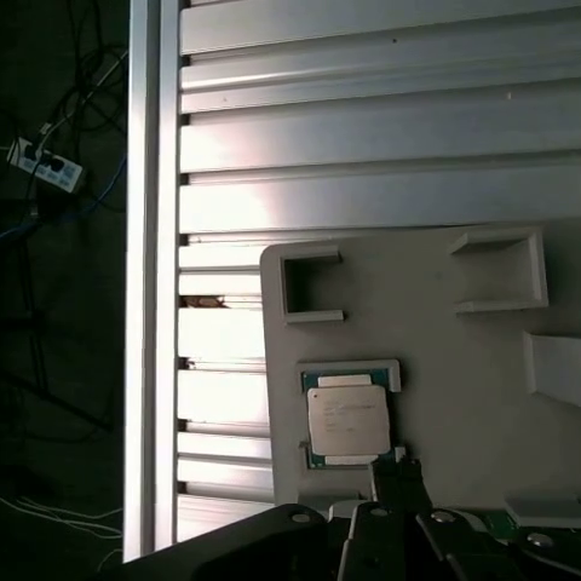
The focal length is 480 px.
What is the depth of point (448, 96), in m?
0.27
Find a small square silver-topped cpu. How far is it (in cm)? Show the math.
Pixel: (346, 416)
Opposite edges: (308, 423), (387, 418)
Size in pixels = √((387 − 308)² + (423 − 418)²) = 79 px
Real size ≈ 4.2 cm
Depth = focal length × real size ÷ size in pixels = 480 × 4.2 ÷ 79 = 25.5 cm
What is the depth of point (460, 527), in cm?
10.0
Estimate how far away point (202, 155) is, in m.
0.31
